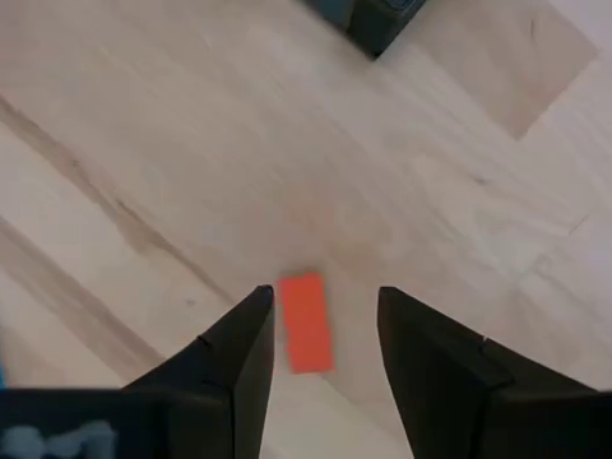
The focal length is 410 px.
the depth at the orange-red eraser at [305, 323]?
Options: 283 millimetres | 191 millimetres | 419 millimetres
191 millimetres
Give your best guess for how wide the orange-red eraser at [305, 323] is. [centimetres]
2.1 centimetres
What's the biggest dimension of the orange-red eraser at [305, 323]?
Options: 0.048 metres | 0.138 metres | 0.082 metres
0.048 metres
